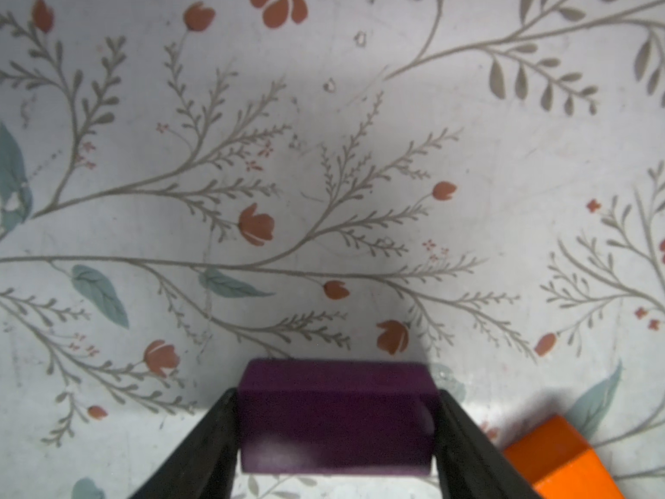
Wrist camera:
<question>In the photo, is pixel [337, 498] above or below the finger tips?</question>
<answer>Below.</answer>
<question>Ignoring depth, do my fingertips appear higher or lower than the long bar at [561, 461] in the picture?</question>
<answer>Higher.</answer>
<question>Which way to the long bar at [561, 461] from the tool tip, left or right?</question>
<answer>Right.</answer>
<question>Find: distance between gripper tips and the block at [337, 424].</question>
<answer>About 1.0 cm.</answer>
